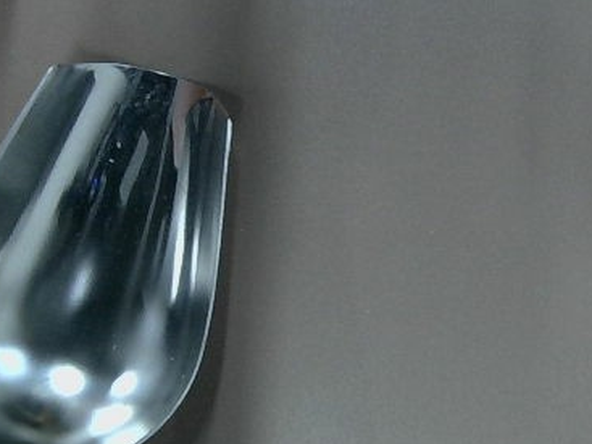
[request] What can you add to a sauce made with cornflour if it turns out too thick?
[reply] A little water or stock
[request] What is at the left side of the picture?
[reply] A shiny, scoop-like object
[request] Quick check: how far is the metal scoop at (68, 294) from the spot at (399, 441)?
[reply] 5.4 inches
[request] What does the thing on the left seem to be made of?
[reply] Polished metal
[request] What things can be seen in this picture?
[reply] A shiny, curved, scoop-like object and a plain grey surface.
